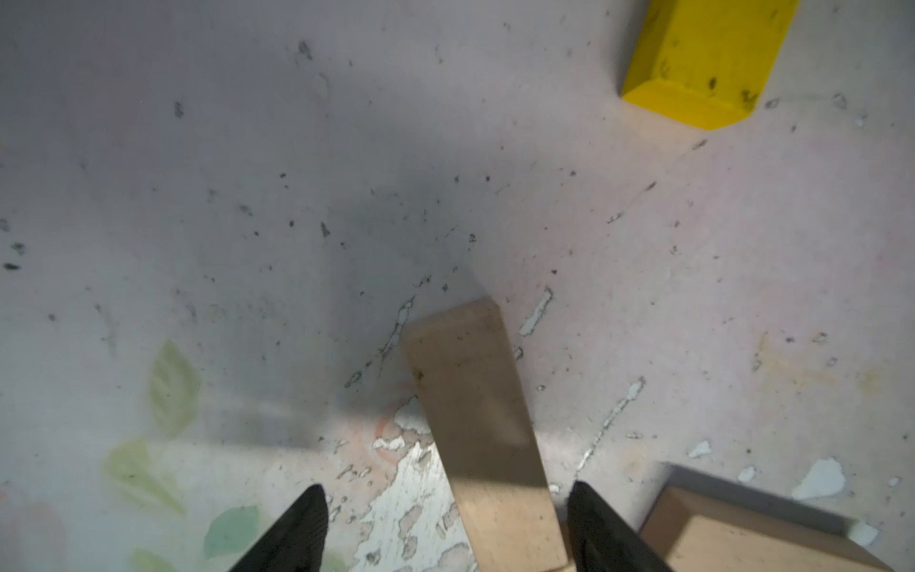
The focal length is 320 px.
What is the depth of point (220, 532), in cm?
11.5
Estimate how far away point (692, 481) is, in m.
0.121
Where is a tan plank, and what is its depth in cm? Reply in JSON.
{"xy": [481, 435], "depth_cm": 9.6}
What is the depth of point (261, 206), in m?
0.092
